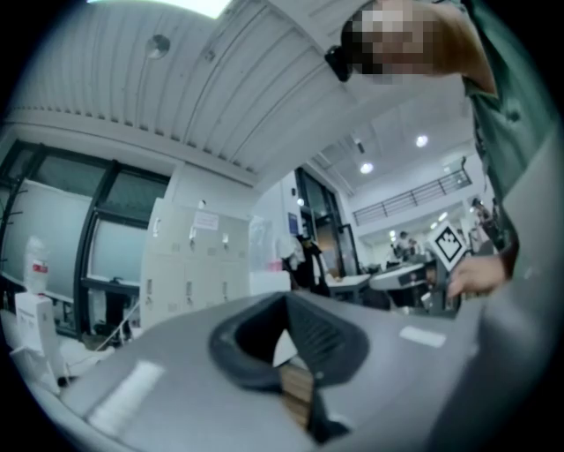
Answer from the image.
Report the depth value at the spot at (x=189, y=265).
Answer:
89 centimetres
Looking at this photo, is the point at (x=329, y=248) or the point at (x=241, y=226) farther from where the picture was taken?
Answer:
The point at (x=329, y=248)
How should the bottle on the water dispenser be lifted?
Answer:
Upright, with both hands
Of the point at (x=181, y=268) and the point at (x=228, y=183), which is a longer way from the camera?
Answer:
The point at (x=228, y=183)
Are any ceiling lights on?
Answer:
Yes, several ceiling lights are on.
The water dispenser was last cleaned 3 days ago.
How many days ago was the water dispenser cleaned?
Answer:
3 days
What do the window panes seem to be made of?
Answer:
Glass
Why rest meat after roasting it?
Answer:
Resting lets the juices settle so the meat stays moist when cut.
